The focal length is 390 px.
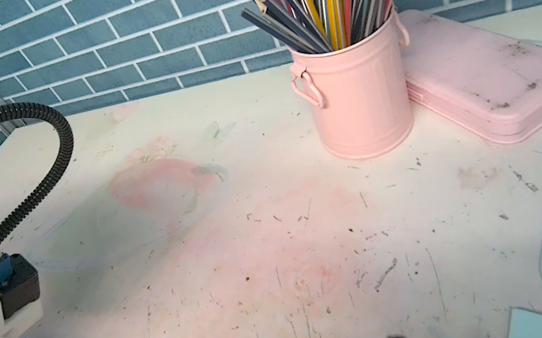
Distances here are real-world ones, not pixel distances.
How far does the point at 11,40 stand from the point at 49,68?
0.255 feet

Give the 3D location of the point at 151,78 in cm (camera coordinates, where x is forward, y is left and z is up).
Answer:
(65.9, 21.0, 14.8)

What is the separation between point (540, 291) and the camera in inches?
10.50

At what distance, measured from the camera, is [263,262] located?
349 millimetres

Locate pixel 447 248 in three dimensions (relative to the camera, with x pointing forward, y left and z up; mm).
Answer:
(303, -125, -52)

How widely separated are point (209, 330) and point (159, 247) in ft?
0.37

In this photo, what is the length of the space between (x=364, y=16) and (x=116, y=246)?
33.4cm

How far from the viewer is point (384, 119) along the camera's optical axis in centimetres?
35.7

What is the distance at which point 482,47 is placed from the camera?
378 millimetres

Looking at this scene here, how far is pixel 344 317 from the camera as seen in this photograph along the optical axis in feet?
0.97

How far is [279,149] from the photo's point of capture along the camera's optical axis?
1.437 ft

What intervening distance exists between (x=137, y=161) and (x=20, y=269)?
24.5cm

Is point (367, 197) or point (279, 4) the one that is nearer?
point (279, 4)

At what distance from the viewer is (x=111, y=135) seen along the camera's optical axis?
1.960 ft

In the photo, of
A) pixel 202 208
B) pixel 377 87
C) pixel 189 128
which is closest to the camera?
pixel 377 87

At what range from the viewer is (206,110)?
544mm

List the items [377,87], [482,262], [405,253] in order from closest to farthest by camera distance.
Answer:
[482,262]
[405,253]
[377,87]

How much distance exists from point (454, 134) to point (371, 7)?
0.503ft

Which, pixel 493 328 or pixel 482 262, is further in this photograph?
pixel 482 262

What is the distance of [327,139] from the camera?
1.290 ft

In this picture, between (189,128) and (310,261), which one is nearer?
(310,261)

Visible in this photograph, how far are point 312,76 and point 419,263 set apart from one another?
156mm

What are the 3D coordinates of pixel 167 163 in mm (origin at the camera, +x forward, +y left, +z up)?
(494, 134, 7)
